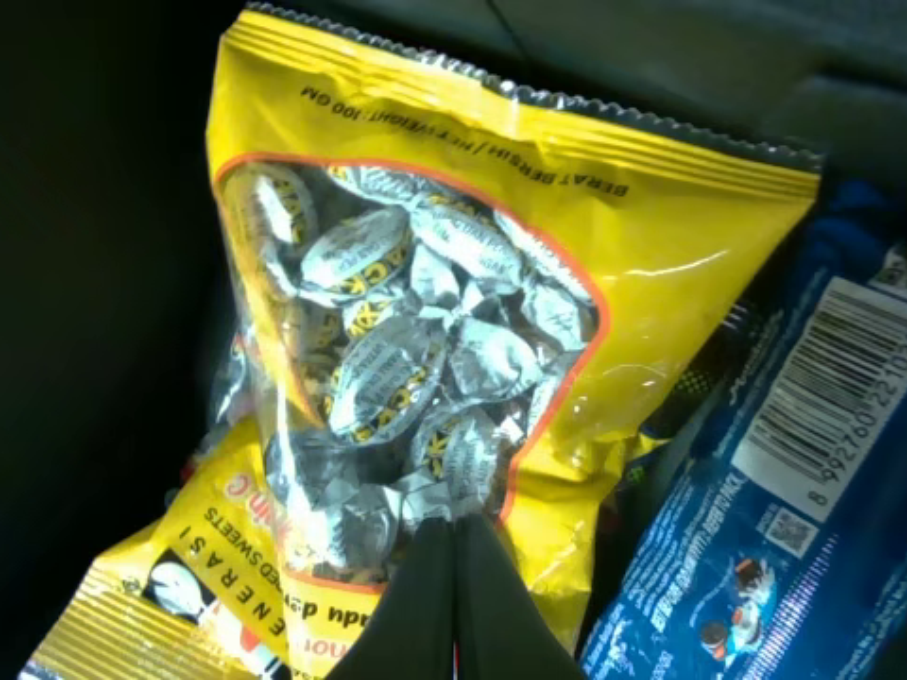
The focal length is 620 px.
If I drag the yellow packet seen at (x=499, y=248) straight away from the barcode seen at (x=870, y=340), which way does it move in the image, right or left?
(a) left
(b) right
Answer: (a) left
If the photo were cut along a vertical line running between the barcode and the yellow packet seen at (x=499, y=248), which piece would hold the yellow packet seen at (x=499, y=248), the right or left one?
(a) right
(b) left
Answer: (b) left
